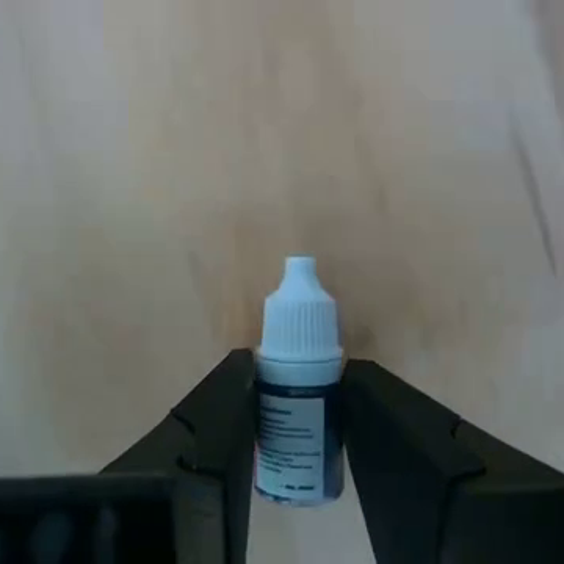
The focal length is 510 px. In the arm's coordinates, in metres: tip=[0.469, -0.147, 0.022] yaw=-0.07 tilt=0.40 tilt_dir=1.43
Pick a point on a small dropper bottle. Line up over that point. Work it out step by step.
Small dropper bottle: pixel (298, 384)
Where the gripper would land: (304, 376)
Gap right in the image ≈ -0.003 m
Gap up in the image ≈ 0.000 m
Image right, in the arm's axes = (cos(yaw), sin(yaw)) = (cos(-0.07), sin(-0.07)) = (0.998, -0.070)
Image up, in the arm's axes = (-sin(yaw), cos(yaw)) = (0.070, 0.998)
Move = gap right * image right + gap up * image up = -0.003 * (0.998, -0.070) + 0.000 * (0.070, 0.998) = (-0.003, 0.000) m
Target = tip + move = (0.469, -0.147) + (-0.003, 0.000) = (0.466, -0.147) m
Length of the move = sqrt((-0.003)^2 + 0.000^2) = 0.003 m
Lined up before the move (within 0.02 m)? 0.003 < 0.02, so yes
